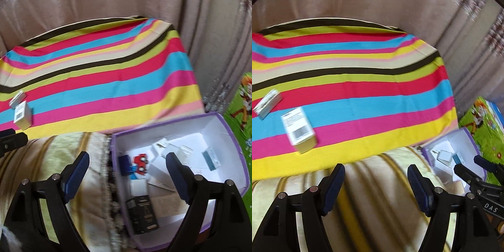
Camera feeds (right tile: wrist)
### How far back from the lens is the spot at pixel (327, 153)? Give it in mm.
I'd say 194 mm.

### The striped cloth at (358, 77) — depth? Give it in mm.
The camera is 341 mm from the striped cloth at (358, 77).

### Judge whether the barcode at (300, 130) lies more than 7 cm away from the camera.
yes

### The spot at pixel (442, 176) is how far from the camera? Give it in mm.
About 330 mm.

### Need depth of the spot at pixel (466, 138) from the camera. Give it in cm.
I'd estimate 39.1 cm.

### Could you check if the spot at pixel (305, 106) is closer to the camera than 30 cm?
yes

